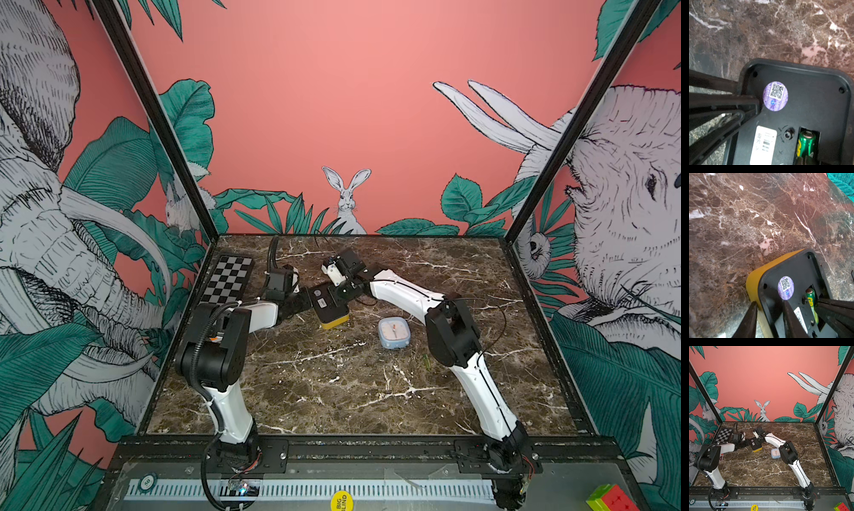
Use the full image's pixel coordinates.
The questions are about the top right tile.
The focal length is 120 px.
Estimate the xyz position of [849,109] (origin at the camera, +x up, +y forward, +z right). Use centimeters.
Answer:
(-1.7, 7.7, 5.5)

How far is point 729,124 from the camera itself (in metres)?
0.10

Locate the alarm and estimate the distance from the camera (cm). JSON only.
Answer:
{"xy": [809, 96], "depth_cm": 9.3}

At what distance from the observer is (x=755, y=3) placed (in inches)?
6.89

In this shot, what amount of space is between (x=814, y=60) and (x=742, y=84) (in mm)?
77

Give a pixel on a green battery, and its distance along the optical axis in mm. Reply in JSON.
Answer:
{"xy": [806, 142], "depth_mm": 87}

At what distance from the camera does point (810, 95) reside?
3.66 inches

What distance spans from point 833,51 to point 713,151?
0.13 metres

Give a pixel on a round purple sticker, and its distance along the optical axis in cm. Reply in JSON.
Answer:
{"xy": [775, 96], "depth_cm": 10.6}

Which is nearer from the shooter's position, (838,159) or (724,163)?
(838,159)

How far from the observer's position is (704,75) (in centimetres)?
11.8

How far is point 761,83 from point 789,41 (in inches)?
2.51

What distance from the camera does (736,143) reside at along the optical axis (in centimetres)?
11.7

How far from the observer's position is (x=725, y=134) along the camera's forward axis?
0.344 feet

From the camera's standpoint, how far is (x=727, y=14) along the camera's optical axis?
192mm

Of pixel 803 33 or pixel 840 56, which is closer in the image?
pixel 840 56

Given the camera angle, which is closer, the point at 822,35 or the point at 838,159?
the point at 838,159

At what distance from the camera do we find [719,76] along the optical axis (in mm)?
185

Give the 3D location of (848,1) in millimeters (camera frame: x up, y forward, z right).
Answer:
(82, 123, 82)

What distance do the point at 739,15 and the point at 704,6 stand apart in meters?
0.06
